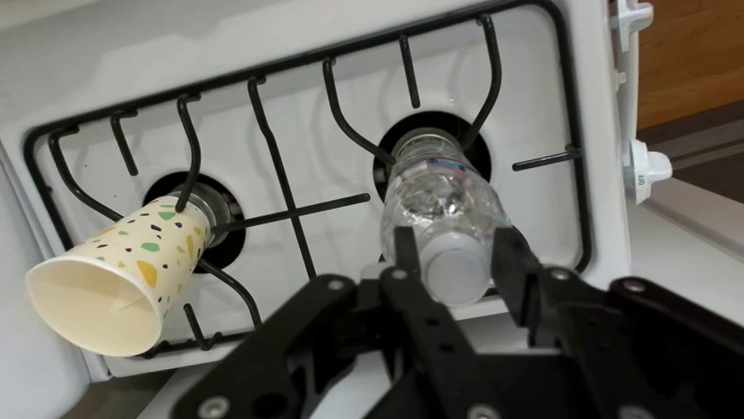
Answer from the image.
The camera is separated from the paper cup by 0.295 m.
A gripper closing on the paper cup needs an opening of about 0.083 m.
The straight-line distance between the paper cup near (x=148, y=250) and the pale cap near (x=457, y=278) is 0.228 m.
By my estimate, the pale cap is 0.167 m from the camera.
